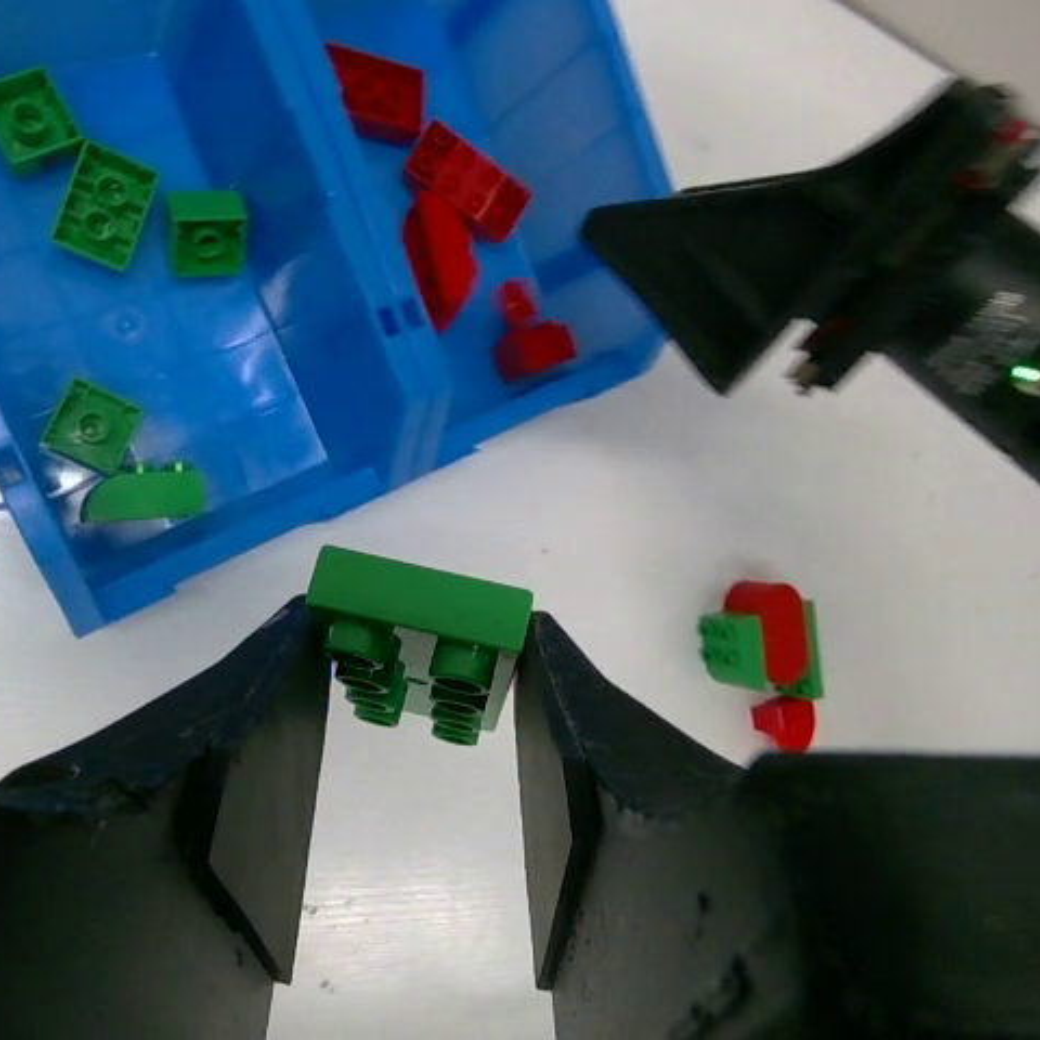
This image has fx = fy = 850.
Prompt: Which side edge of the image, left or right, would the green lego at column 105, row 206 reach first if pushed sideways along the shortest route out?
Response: left

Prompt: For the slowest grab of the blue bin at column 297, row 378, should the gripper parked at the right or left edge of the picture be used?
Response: right

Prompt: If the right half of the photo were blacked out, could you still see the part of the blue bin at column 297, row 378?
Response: yes

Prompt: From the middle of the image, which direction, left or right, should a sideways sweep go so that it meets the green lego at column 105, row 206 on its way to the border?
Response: left

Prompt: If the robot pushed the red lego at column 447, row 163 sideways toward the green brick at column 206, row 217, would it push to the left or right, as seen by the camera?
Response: left

